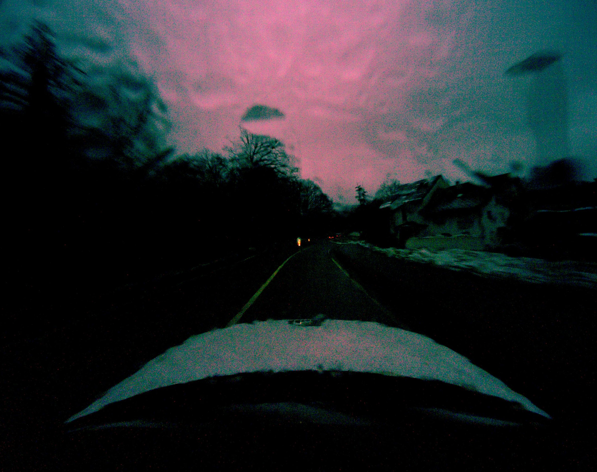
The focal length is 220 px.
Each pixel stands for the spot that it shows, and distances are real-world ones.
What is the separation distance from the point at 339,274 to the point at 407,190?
36.3 meters

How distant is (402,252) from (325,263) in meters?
6.83

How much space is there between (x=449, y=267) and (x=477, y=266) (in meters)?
1.42

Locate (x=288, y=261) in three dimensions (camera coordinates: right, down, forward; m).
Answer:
(-0.86, 1.66, 13.93)

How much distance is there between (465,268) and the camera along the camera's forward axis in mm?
7988

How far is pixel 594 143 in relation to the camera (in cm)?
436

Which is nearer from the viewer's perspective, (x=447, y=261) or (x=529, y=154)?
(x=529, y=154)

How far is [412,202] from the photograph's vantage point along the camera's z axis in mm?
34738

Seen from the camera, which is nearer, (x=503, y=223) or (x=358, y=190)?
(x=503, y=223)

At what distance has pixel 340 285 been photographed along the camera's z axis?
6.71 metres

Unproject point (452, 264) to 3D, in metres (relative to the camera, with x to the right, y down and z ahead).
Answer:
(6.28, 1.24, 9.39)

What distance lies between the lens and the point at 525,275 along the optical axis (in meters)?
6.57

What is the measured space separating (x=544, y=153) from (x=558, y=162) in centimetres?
34

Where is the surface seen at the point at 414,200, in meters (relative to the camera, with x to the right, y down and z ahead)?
(17.19, -5.16, 34.42)

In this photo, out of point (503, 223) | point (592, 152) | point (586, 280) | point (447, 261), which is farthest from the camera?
point (503, 223)

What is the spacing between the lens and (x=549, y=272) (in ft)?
20.8

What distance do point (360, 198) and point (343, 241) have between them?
15.2 m

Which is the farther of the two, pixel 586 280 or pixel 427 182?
pixel 427 182

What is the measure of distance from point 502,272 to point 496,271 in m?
0.22

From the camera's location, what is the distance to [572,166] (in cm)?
466

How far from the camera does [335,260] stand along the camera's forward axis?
44.1 ft

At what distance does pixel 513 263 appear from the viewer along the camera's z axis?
8.08 meters

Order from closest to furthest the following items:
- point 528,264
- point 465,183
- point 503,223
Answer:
point 528,264, point 503,223, point 465,183
